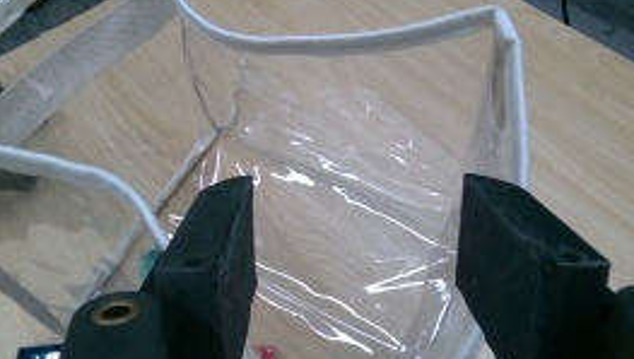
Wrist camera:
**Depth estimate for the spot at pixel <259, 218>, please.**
~15.8 inches

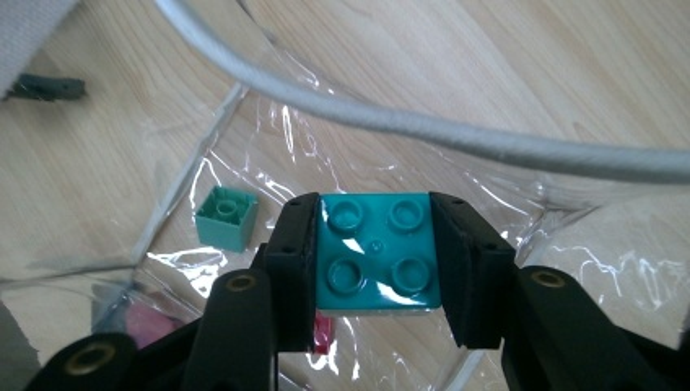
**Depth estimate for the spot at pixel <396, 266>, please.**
~3.7 inches

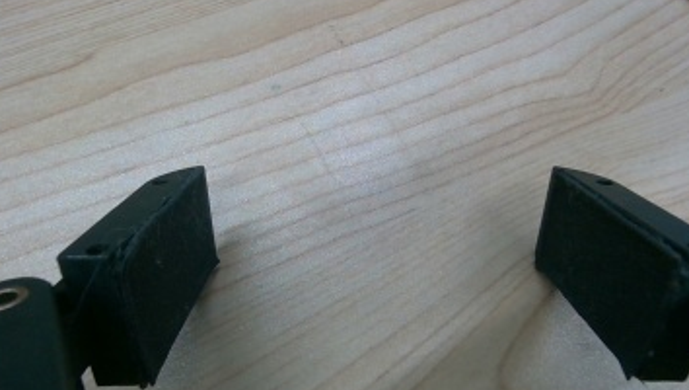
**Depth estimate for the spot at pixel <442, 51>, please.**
~5.0 inches

